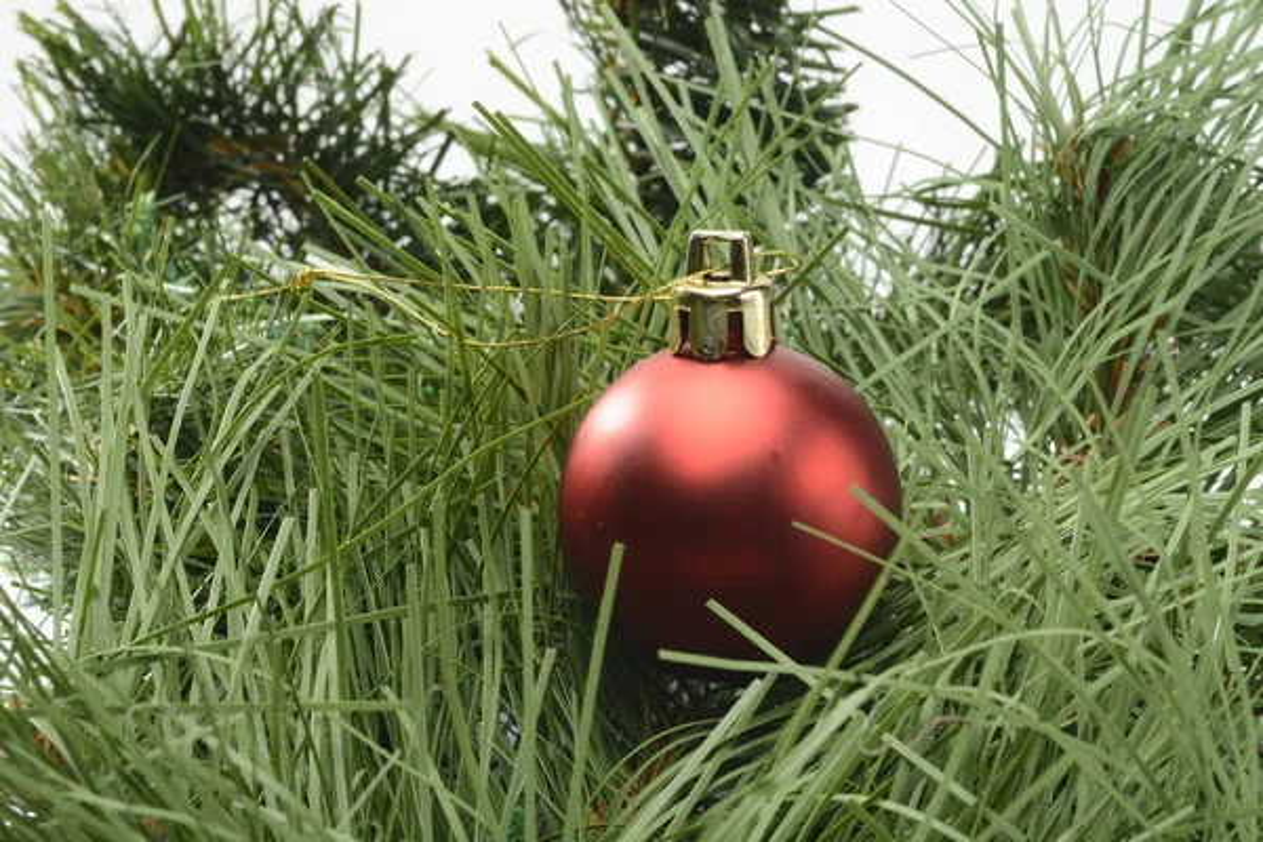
How far back from the lens is the gold hanging string? A rough figure will do.
13 inches

Would a 0.7 inches slot accommodate the gold hanging string widthwise? Return a boolean.
true

Does the width of the red christmas ornament ball exceed 3 inches? Return a boolean.
false

Is the gold ornament cap more than 0.92 inches wide, edge to edge? Return a boolean.
false

